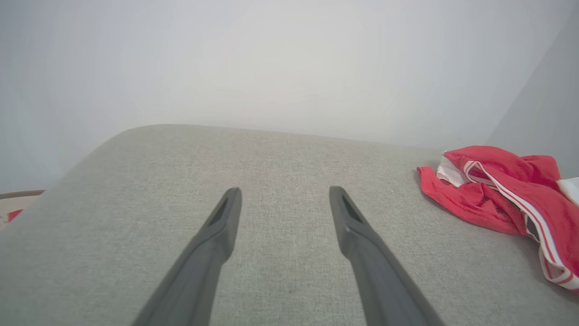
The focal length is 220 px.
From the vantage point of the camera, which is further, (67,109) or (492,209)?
(67,109)

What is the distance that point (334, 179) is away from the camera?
30.1 centimetres

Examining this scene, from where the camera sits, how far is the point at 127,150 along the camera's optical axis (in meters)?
0.344

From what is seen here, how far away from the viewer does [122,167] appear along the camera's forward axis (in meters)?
0.308

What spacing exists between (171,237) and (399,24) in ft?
1.984

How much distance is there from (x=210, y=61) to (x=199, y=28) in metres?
0.068

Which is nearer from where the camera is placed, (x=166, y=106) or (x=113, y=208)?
(x=113, y=208)

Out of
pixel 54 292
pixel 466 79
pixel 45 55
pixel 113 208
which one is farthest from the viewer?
pixel 466 79

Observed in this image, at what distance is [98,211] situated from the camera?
0.801 feet

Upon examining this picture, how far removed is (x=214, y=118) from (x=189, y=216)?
0.386m

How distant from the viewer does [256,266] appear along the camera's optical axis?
0.657 feet

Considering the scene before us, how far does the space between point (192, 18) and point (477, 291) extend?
2.011 ft

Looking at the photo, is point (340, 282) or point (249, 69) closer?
point (340, 282)

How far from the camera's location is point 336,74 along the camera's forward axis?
0.548 meters

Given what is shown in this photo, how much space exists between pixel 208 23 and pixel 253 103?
0.644ft

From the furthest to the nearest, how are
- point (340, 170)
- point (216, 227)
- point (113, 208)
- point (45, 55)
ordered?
point (45, 55) → point (340, 170) → point (113, 208) → point (216, 227)

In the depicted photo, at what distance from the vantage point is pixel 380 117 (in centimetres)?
62.6

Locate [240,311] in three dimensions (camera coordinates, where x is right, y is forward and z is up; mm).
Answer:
(-38, 173, -123)

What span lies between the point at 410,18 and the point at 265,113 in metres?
0.404

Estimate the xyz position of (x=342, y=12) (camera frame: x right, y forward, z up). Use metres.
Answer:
(0.117, 0.475, 0.312)

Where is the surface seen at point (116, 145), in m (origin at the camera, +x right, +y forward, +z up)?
(-0.285, 0.361, 0.019)

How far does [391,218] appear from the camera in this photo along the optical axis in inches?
10.02

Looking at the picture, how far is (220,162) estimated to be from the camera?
0.319 m
